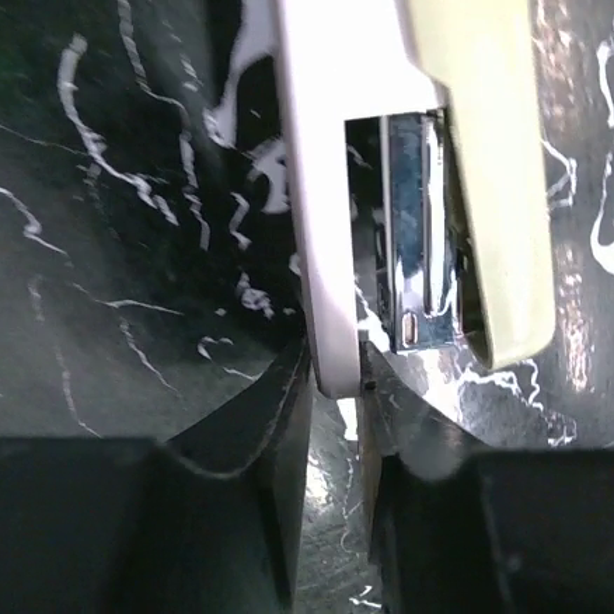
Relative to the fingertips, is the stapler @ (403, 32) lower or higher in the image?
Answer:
The stapler @ (403, 32) is higher in the image.
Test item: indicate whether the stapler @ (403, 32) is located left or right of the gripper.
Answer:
Hmm, right.
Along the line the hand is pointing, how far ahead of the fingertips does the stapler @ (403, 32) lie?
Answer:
0.3 in from the fingertips.
